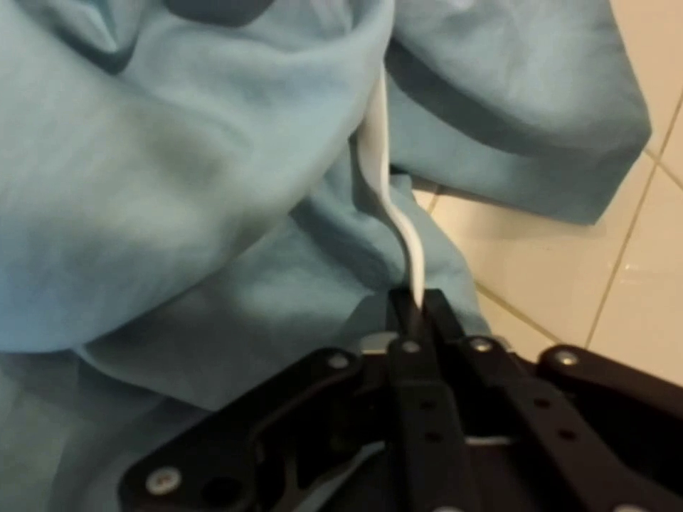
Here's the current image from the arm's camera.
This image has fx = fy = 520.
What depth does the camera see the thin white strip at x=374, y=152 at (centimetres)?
15.5 cm.
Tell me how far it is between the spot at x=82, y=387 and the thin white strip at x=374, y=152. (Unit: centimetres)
10.3 cm.
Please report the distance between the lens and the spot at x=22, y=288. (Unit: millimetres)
98 mm.
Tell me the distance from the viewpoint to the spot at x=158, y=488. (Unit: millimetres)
83 mm.
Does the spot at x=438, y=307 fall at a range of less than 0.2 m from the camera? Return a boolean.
True
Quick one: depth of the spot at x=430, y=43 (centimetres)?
15.0 cm.
